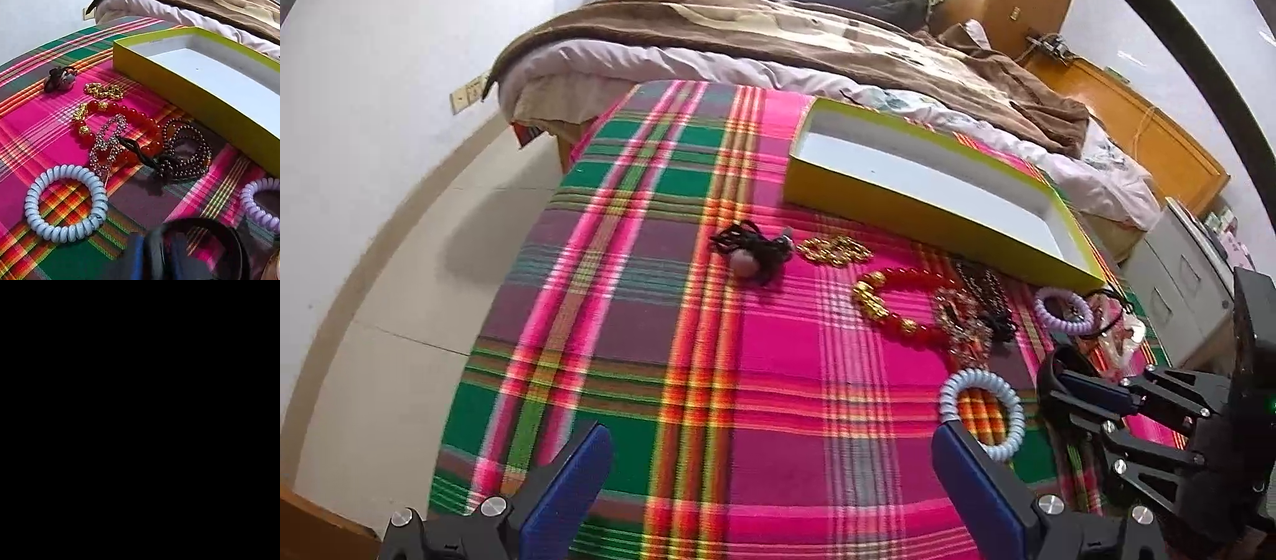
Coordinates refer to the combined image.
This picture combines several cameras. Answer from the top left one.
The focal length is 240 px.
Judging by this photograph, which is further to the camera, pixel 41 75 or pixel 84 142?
pixel 41 75

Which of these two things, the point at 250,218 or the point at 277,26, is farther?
the point at 277,26

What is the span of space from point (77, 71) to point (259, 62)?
226 mm

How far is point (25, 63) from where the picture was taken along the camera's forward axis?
0.968 ft

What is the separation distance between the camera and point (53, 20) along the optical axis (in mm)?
1307

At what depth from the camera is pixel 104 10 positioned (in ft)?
2.700

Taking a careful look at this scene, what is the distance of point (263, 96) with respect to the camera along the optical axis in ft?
0.812

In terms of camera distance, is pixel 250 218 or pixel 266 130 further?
pixel 266 130

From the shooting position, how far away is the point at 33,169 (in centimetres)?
16.1

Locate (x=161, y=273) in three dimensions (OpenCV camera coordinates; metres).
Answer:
(0.009, 0.059, 0.094)

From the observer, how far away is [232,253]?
11.5 centimetres

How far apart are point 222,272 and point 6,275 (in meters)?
0.123

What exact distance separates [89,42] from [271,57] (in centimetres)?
48.6

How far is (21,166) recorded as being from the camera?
0.536 ft

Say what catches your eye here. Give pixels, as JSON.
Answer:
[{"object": "black bangle", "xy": [228, 250]}, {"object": "red bead bracelet", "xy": [125, 129]}, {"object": "gold chain", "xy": [103, 90]}, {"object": "pale blue coil band", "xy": [66, 205]}, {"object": "dark hair tie", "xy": [60, 78]}, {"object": "lilac coil band", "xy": [277, 205]}]

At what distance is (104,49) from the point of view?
321 millimetres

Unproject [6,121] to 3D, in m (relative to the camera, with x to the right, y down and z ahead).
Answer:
(-0.125, -0.022, 0.202)
